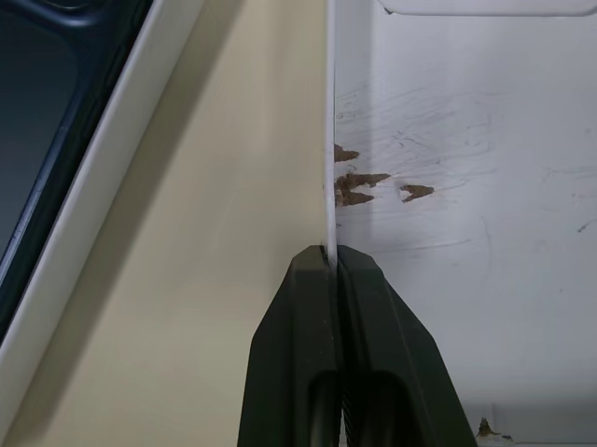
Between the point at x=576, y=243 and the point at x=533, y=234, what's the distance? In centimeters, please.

1.3 centimeters

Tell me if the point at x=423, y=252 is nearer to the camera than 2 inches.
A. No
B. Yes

A

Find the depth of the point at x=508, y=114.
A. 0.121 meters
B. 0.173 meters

A

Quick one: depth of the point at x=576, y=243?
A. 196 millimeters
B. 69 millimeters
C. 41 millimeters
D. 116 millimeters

D

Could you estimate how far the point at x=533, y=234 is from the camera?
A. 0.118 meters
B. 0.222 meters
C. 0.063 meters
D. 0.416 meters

A

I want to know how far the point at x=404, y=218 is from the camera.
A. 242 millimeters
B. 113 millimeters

B

